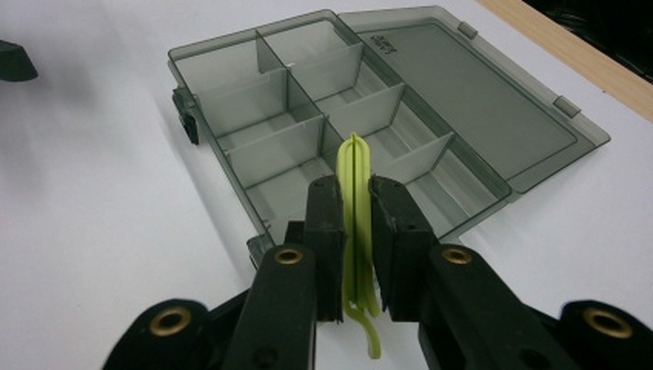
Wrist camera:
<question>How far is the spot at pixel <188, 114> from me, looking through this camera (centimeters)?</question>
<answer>roughly 20.8 cm</answer>
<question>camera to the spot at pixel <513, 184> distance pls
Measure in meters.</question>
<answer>roughly 0.235 m</answer>
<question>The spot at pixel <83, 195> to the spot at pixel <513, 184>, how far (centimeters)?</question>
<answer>roughly 28.3 cm</answer>
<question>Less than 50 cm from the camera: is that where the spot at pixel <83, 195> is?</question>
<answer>yes</answer>
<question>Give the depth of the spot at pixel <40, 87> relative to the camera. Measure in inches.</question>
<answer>roughly 9.8 in</answer>
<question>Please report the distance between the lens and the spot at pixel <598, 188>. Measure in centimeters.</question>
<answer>roughly 24.1 cm</answer>
